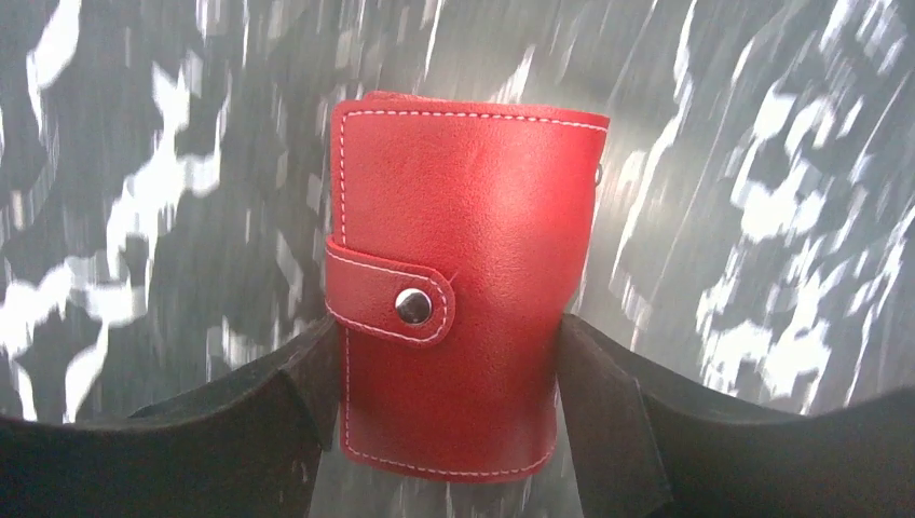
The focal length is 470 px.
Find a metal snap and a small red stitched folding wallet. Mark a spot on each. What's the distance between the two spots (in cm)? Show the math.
Metal snap: at (411, 302), depth ≈ 11.5 cm
Small red stitched folding wallet: at (465, 175), depth ≈ 10.9 cm
Difference in the image plane ≈ 3.3 cm
Depth difference = 11.5 - 10.9 = 0.6 cm
Straight-line distance = sqrt(difference in the image plane^2 + depth difference^2) = sqrt(3.3^2 + 0.6^2) = 3.4 cm
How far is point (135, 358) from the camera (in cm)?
16.1
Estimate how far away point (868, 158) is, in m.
0.146
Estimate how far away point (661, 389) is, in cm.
8.1
